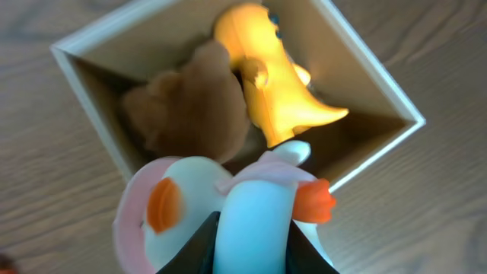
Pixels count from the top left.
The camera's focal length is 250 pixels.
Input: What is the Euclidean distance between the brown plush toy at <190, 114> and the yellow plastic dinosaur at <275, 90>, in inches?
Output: 2.9 inches
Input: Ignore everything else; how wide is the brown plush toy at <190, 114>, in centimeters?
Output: 8.5 centimeters
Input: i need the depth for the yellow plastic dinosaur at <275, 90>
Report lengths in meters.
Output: 0.207 meters
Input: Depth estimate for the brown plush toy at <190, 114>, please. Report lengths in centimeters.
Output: 18.9 centimeters
